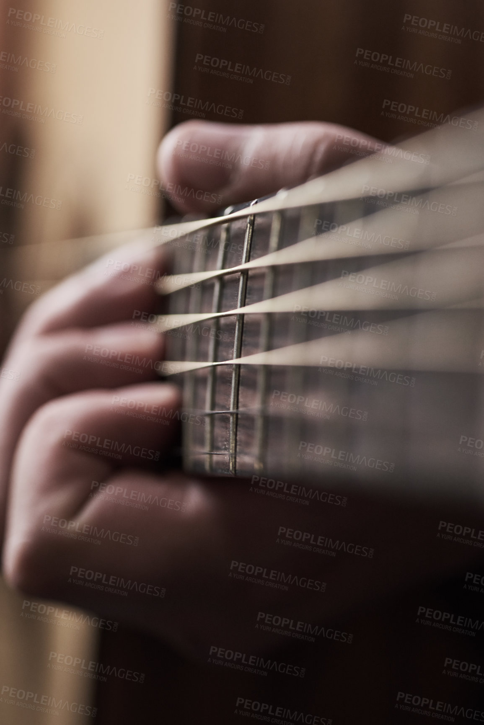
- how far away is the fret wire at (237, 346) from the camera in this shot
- Approximately 0.117 meters
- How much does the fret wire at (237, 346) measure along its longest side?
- Approximately 0.049 meters
